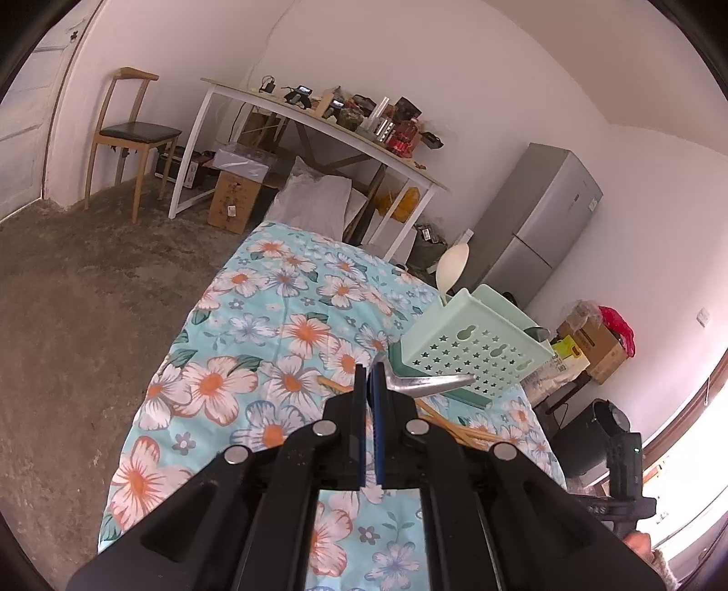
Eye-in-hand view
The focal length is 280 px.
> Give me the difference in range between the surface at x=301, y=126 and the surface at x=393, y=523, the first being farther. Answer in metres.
Roughly 1.44 meters
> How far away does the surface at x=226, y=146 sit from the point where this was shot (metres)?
Roughly 1.08 meters
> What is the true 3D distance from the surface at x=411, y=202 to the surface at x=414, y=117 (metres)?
Roughly 0.65 meters
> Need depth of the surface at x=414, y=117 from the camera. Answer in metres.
Roughly 1.56 meters
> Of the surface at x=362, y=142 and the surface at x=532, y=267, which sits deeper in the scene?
The surface at x=532, y=267
